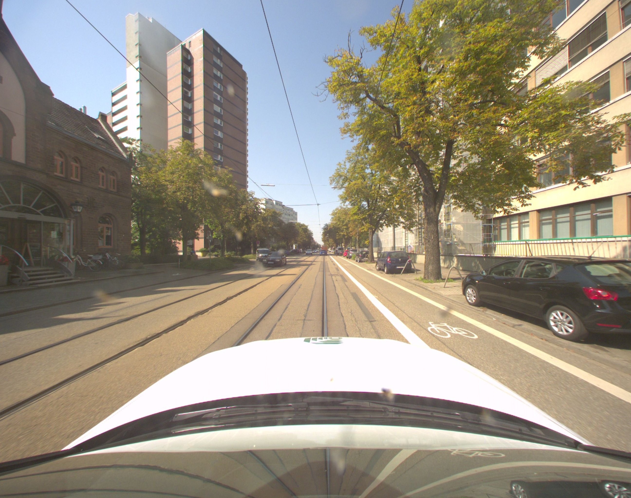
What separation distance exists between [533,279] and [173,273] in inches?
751

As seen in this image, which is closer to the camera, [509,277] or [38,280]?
[509,277]

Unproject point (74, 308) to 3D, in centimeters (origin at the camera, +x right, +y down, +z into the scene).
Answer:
(-724, 179, 696)

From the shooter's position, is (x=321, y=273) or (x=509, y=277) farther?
(x=321, y=273)

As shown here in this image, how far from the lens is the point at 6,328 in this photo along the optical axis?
5155mm

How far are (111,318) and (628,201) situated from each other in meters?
25.1

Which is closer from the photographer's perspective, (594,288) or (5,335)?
(594,288)

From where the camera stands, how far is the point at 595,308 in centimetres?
378

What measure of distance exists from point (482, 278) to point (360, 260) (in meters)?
22.3

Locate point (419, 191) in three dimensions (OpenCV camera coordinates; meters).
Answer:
(5.48, -3.06, 12.98)

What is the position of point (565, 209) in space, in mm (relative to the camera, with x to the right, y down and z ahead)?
(18733, -2883, 17975)

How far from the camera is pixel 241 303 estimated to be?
269 inches

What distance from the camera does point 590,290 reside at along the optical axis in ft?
12.7

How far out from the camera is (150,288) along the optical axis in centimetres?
1105

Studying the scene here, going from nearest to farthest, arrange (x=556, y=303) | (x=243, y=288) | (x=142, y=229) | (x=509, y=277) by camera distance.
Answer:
1. (x=556, y=303)
2. (x=509, y=277)
3. (x=243, y=288)
4. (x=142, y=229)

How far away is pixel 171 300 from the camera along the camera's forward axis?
749 cm

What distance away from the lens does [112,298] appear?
8465mm

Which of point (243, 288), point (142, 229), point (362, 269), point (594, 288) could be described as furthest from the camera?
point (142, 229)

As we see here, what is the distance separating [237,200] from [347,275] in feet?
63.2

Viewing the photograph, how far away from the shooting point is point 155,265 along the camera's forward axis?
2380 centimetres

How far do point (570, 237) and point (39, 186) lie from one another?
31.8m

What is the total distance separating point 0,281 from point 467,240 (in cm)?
3121

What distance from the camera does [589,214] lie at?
16394 mm
